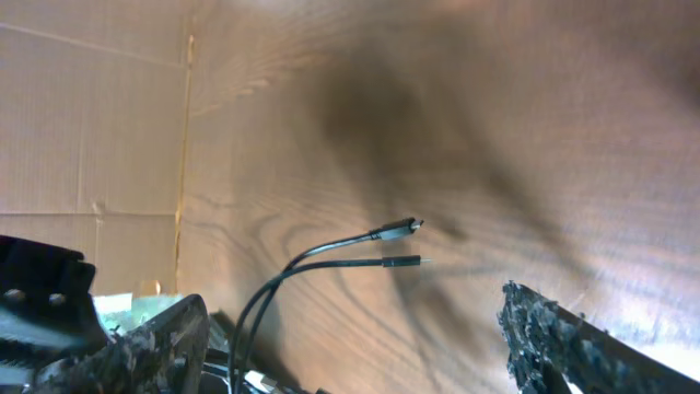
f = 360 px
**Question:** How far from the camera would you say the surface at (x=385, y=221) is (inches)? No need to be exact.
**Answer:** 12 inches.

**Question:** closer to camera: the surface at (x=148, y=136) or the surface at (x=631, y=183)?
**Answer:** The surface at (x=631, y=183).

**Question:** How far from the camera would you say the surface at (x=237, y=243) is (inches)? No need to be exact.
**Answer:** 23 inches.

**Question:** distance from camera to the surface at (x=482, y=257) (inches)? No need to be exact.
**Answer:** 9 inches.

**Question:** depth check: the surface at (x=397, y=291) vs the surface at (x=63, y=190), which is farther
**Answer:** The surface at (x=63, y=190).

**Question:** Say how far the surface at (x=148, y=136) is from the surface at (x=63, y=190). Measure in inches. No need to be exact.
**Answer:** 8 inches.

